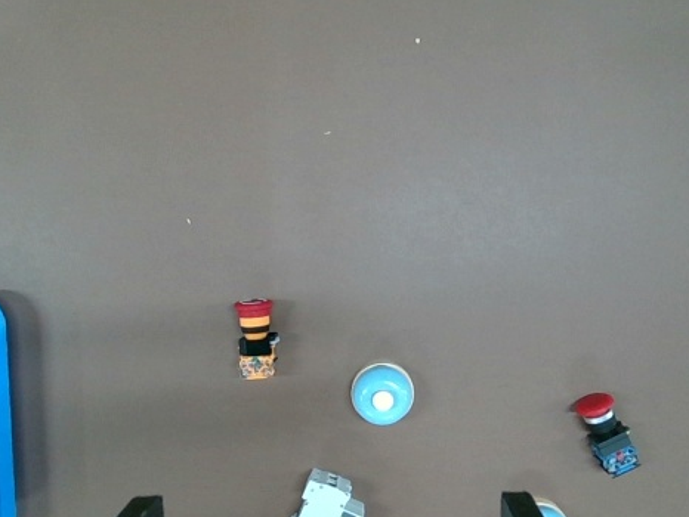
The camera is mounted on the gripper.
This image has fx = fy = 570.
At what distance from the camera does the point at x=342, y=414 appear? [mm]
588 millimeters
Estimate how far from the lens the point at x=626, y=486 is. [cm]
57.3 centimeters
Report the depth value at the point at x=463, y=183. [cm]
58.1 centimeters
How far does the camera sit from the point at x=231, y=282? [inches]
23.3 inches
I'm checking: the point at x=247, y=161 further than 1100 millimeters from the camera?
no
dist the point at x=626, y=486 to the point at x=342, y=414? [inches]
12.2 inches
